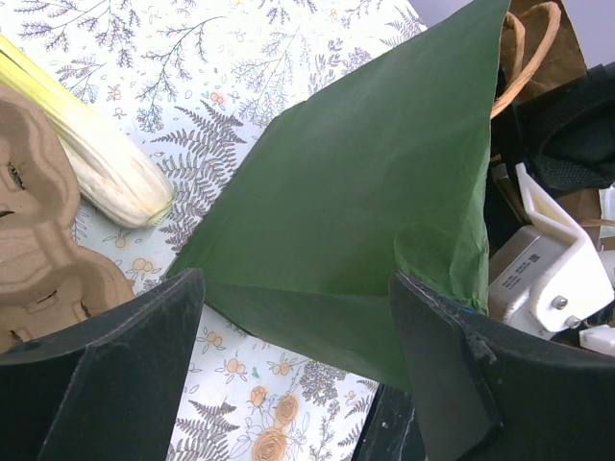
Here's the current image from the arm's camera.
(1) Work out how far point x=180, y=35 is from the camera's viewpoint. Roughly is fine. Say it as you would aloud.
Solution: thirty-seven centimetres
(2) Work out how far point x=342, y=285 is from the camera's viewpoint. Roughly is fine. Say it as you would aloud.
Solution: seventeen centimetres
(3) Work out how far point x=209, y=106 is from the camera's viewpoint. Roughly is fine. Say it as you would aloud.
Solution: thirty-eight centimetres
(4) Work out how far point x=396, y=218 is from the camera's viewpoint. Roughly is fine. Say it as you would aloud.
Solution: seventeen centimetres
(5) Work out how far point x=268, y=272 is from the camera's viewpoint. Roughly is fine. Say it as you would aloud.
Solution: twenty-two centimetres
